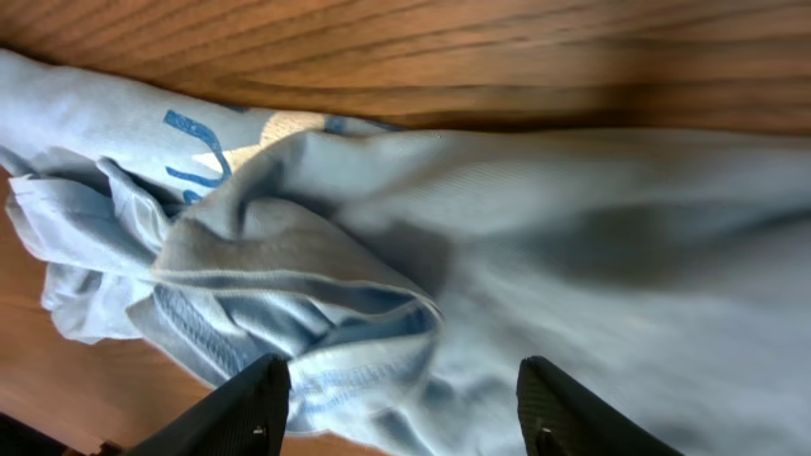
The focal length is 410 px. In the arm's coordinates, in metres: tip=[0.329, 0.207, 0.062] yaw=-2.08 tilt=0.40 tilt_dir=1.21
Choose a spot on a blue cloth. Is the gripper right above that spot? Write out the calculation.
Blue cloth: pixel (409, 259)
Spot straight below the gripper: (463, 262)
Offset right in the image ~ -0.017 m
Offset up in the image ~ -0.002 m
Image right, in the arm's axes = (cos(yaw), sin(yaw)) = (cos(-2.08), sin(-2.08)) = (-0.487, -0.873)
Image up, in the arm's axes = (-sin(yaw), cos(yaw)) = (0.873, -0.487)
Move = offset right * image right + offset up * image up = -0.017 * (-0.487, -0.873) + (-0.002) * (0.873, -0.487) = (0.007, 0.016) m
New position = tip + move = (0.329, 0.207) + (0.007, 0.016) = (0.336, 0.223) m
Length of the move = sqrt(0.007**2 + 0.016**2) = 0.017 m
Lined up (within 0.02 m)? 0.017 < 0.02, so yes
